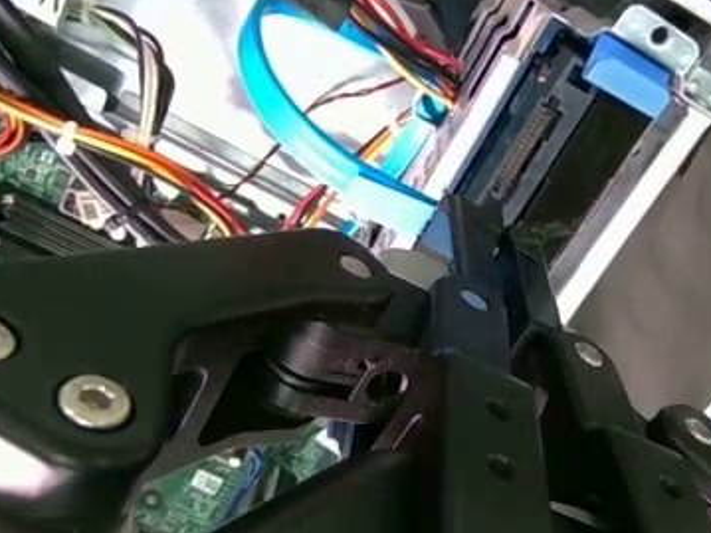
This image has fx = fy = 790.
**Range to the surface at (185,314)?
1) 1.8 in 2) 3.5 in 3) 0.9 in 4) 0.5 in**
2

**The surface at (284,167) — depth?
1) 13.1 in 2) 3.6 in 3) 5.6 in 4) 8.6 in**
1

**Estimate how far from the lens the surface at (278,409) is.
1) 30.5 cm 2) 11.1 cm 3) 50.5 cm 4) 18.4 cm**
2

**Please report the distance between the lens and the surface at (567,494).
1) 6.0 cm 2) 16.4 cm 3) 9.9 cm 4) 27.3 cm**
3

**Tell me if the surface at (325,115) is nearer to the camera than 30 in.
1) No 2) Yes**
2

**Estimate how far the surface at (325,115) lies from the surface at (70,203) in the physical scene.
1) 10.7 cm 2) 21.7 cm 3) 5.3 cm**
1

